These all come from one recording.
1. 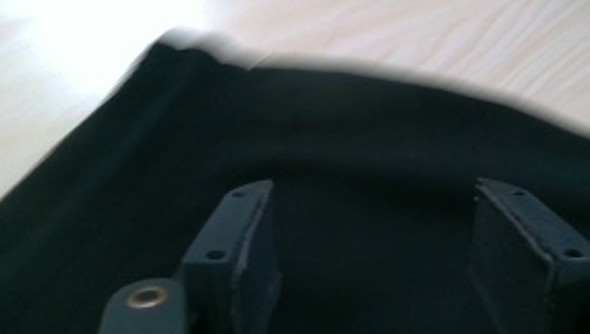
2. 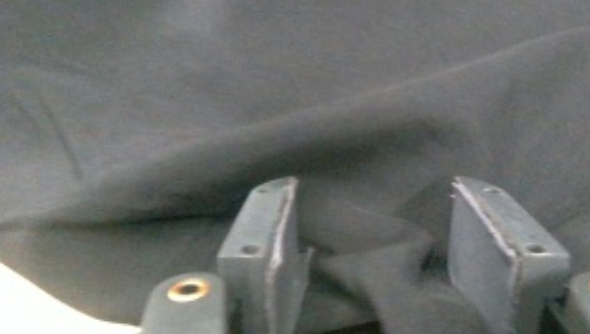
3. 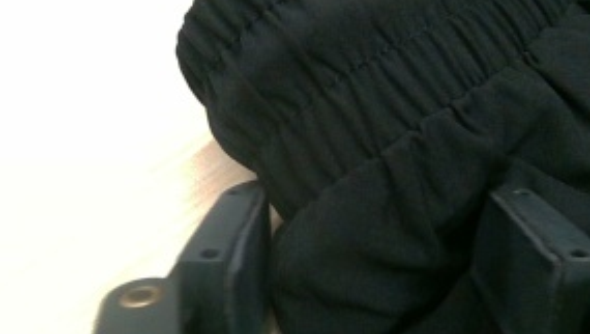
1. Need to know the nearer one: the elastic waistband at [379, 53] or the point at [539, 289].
point at [539, 289]
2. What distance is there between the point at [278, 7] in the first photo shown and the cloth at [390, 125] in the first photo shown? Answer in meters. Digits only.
0.127
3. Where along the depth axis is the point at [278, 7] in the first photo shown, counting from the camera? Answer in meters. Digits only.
0.327
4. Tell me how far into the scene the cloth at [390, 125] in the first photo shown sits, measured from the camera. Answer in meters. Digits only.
0.267
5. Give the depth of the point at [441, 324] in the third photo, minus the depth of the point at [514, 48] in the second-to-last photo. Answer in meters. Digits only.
-0.054
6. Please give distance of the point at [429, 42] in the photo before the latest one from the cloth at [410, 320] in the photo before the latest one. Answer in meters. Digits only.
0.105
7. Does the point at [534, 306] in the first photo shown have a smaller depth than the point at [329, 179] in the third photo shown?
yes
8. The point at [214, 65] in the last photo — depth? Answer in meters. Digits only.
0.099
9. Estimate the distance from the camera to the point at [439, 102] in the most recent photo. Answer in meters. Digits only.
0.094
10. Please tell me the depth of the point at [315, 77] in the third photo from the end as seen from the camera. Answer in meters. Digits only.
0.283
